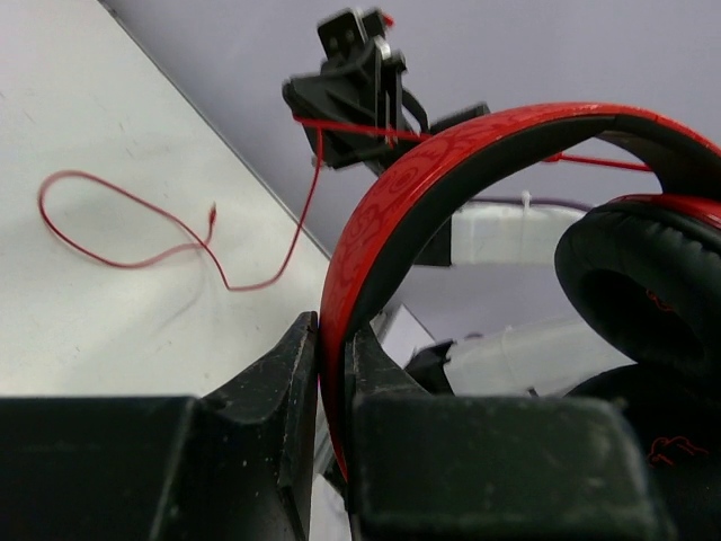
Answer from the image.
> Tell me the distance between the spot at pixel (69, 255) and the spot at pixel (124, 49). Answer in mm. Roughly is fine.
412
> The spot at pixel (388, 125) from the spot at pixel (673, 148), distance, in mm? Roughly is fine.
244
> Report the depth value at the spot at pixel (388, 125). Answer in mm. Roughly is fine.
355
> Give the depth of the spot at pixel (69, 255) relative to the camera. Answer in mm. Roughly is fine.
403
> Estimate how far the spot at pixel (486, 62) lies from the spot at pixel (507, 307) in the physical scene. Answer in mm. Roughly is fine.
388
